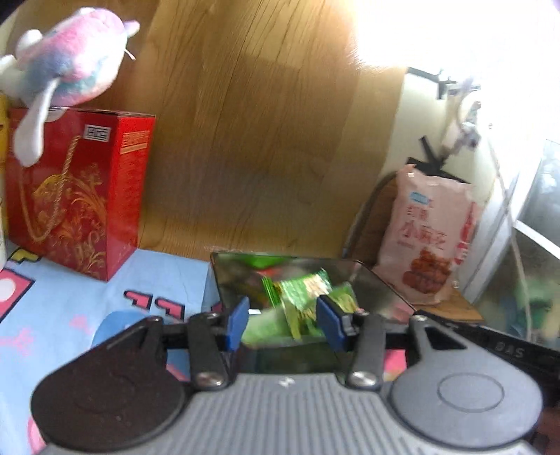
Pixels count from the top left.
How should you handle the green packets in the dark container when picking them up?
Grip gently to avoid crushing them

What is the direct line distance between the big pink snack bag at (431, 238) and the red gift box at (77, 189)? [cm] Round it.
52 centimeters

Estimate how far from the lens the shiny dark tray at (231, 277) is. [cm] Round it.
22 centimeters

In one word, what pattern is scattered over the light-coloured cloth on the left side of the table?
Dots

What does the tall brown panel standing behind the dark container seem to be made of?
Wood

